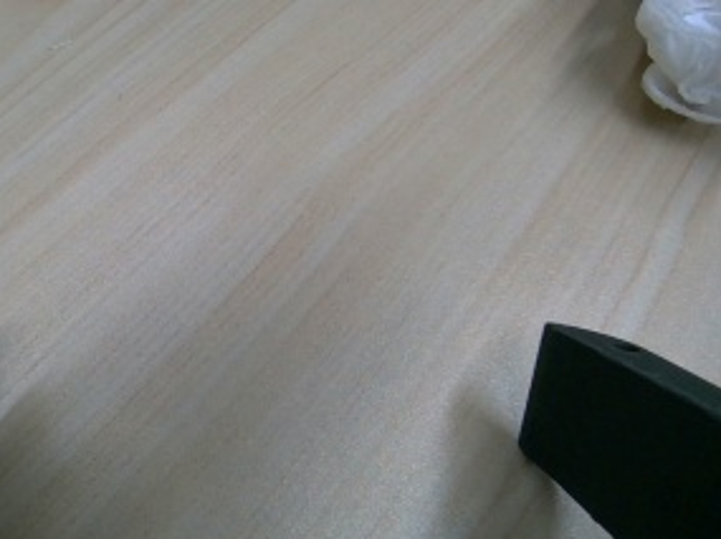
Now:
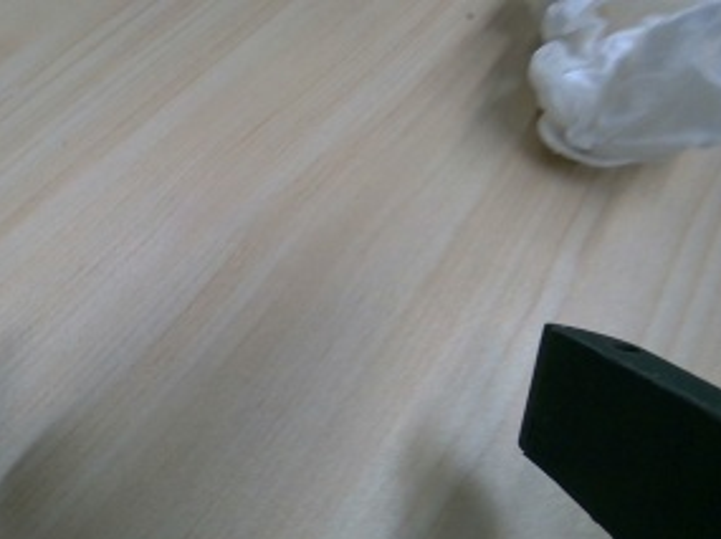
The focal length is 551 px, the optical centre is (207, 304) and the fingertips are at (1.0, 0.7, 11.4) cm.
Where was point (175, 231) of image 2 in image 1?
[239, 190]
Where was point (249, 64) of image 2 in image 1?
[317, 13]
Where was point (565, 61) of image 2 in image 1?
[682, 5]
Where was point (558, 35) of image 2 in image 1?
out of view
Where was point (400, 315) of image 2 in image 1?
[485, 284]
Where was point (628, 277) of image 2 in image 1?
out of view
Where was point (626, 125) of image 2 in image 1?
out of view
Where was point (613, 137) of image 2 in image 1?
out of view
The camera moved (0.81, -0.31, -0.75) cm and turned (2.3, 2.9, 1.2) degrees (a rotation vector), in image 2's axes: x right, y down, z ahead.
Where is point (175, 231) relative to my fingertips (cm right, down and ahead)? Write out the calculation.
In image 1: (239, 190)
Lens distortion: small
Without the rotation = (239, 190) rotated by (-2.3, -2.9, -1.2) degrees = (209, 213)
Disparity in x = 209 - 175 = 34 px
Pixels from centre = 209 - 207 = 2 px
Depth = (focal length * move right - pixels from centre * move ahead) / disparity = (551 * 0.81 - 2 * (-0.75)) / 34 = (446.31 - (-1.5)) / 34 = 447.81 / 34 = 13.2 cm
Right of the camera = (x - centre x) * depth / focal length = (175 - 207) * 13.2 / 551 = -0.8 cm
Down from the camera = (y - centre y) * depth / focal length = (231 - 304) * 13.2 / 551 = -1.7 cm
From the fingertips = (right, down, depth) - fingertips = (-0.8, -1.7, 13.2) - (1.0, 0.7, 11.4) = (-1.8, -2.4, 1.8) cm
Would closing now pinch that exact spot? no
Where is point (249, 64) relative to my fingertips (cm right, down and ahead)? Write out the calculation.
In image 1: (317, 13)
Lens distortion: small
Without the rotation = (317, 13) rotated by (-2.3, -2.9, -1.2) degrees = (281, 41)
Disparity in x = 281 - 249 = 32 px
Pixels from centre = 281 - 207 = 74 px
Depth = (focal length * move right - pixels from centre * move ahead) / disparity = (551 * 0.81 - 74 * (-0.75)) / 32 = (446.31 - (-55.5)) / 32 = 501.81 / 32 = 15.7 cm
Right of the camera = (x - centre x) * depth / focal length = (249 - 207) * 15.7 / 551 = 1.2 cm
Down from the camera = (y - centre y) * depth / focal length = (64 - 304) * 15.7 / 551 = -6.8 cm
From the fingertips = (right, down, depth) - fingertips = (1.2, -6.8, 15.7) - (1.0, 0.7, 11.4) = (0.2, -7.5, 4.3) cm
Would closing now pinch that exact spot? no
